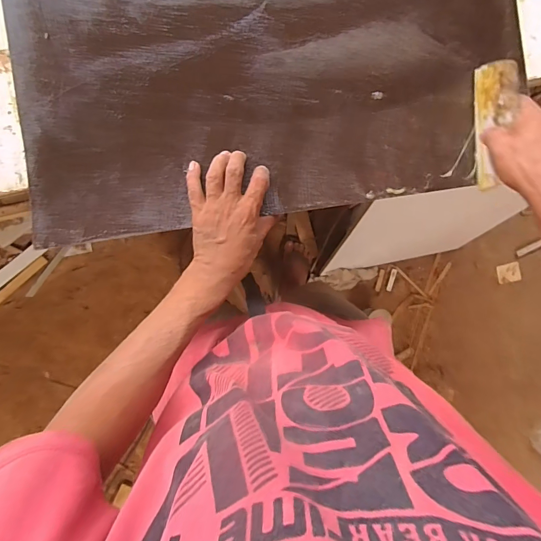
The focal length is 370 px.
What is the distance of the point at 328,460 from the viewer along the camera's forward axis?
254 millimetres

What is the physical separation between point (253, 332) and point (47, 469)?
0.675ft

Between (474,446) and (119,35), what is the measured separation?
512 millimetres

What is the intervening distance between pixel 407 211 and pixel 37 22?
1167mm

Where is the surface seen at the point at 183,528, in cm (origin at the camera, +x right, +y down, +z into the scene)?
(-4.7, 13.1, 21.5)

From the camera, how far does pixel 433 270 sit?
1435mm

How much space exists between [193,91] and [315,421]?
1.160 ft

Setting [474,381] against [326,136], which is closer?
[326,136]

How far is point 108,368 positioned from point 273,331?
0.162m

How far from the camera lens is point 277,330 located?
39.9 centimetres

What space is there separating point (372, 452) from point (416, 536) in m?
0.054

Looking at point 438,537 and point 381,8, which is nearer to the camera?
point 438,537

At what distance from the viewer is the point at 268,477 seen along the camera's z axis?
227 mm

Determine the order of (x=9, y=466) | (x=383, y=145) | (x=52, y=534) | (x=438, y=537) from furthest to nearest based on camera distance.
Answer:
(x=383, y=145) → (x=9, y=466) → (x=52, y=534) → (x=438, y=537)

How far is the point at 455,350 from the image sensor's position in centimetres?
146.1

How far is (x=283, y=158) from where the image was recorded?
1.434 feet

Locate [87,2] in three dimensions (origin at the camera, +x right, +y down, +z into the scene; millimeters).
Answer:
(-208, -304, 364)

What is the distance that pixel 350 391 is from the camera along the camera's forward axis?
319mm

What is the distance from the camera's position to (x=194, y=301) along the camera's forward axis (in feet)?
1.242

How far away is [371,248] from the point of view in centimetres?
135.3

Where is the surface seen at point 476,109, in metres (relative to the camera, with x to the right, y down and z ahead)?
(0.249, -0.200, 0.453)

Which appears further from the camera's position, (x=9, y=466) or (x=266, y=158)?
(x=266, y=158)

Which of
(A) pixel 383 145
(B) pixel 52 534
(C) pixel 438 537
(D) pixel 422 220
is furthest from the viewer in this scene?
(D) pixel 422 220
